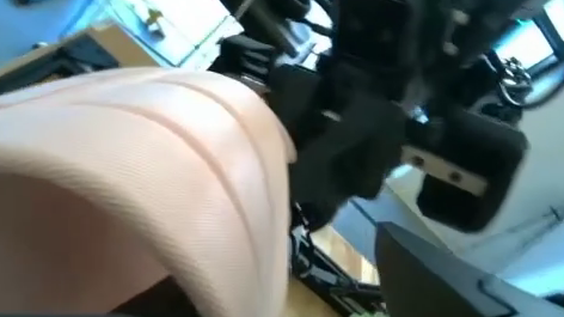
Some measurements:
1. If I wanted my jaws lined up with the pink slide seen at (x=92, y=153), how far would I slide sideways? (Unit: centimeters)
4.0 cm to the left
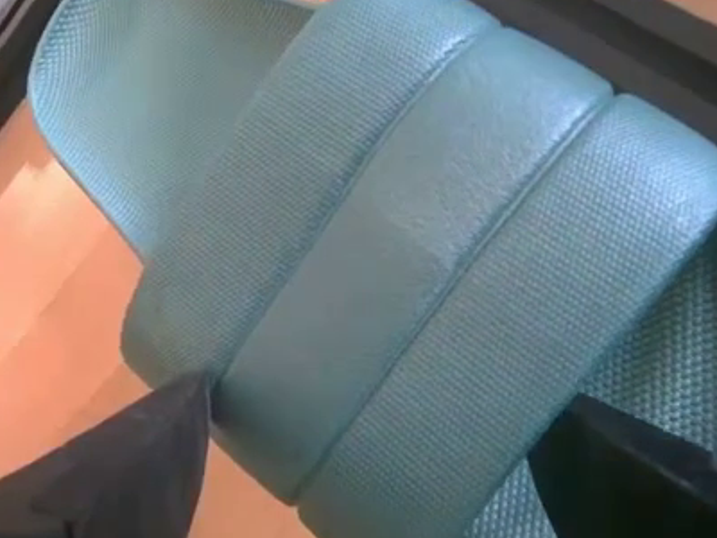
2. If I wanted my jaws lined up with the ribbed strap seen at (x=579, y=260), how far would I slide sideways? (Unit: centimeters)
2.8 cm to the right
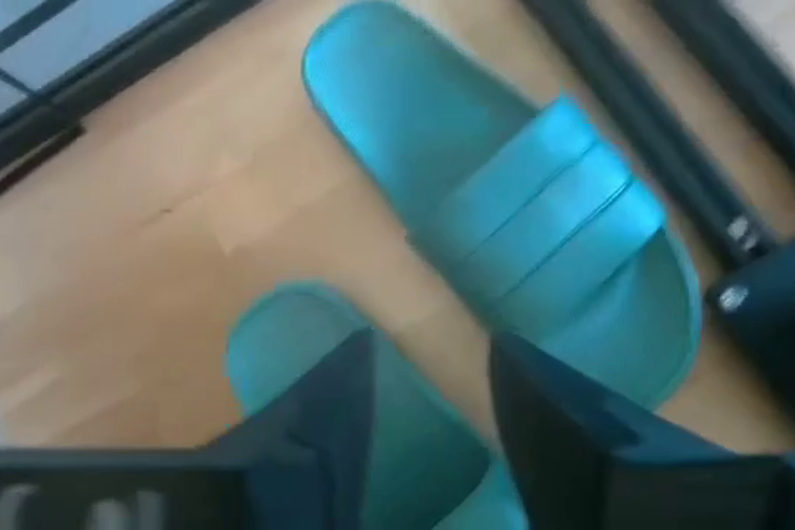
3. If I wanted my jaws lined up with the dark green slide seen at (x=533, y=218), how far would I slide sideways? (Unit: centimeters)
5.1 cm to the right
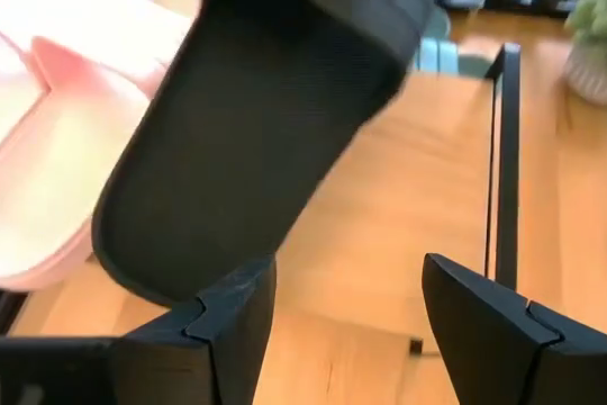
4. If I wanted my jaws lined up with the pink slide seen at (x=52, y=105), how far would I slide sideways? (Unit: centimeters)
19.1 cm to the left
